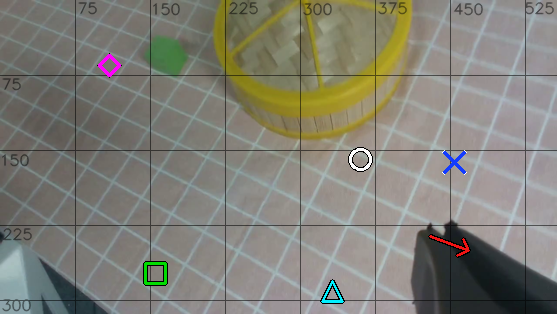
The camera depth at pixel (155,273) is 460 mm.
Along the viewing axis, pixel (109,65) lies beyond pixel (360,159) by 138 mm.
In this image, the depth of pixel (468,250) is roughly 96 mm.
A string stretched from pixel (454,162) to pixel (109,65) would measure 507 mm.
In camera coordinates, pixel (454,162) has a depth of 442 mm.
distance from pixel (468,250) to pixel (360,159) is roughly 373 mm
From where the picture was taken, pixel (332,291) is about 414 mm away.
